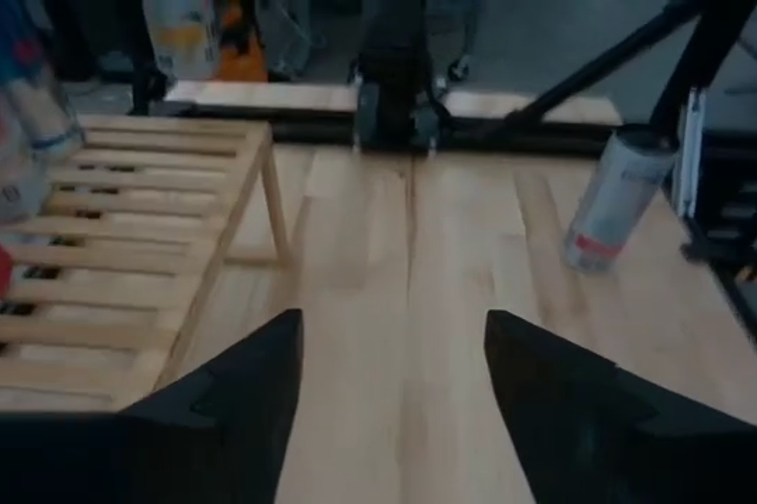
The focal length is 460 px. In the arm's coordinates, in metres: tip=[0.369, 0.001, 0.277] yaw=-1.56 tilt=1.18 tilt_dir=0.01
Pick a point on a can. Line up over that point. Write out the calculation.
Can: pixel (56, 132)
Spot straight below the gripper: below the picture
Gap right in the picture ≈ -0.244 m
Gap up in the picture ≈ 0.251 m
Picture right, in the arm's axes = (cos(yaw), sin(yaw)) = (cos(-1.56), sin(-1.56)) = (0.011, -1.000)
Picture up, in the arm's axes = (-sin(yaw), cos(yaw)) = (1.000, 0.011)
Move = gap right × picture right + gap up × picture up = -0.244 × (0.011, -1.000) + 0.251 × (1.000, 0.011) = (0.248, 0.247) m
Goal = tip + move = (0.369, 0.001) + (0.248, 0.247) = (0.617, 0.248) m
Length of the move = √(0.248² + 0.247²) = 0.350 m
Lined up before moving (within 0.02 m)? 0.350 ≥ 0.02, so no
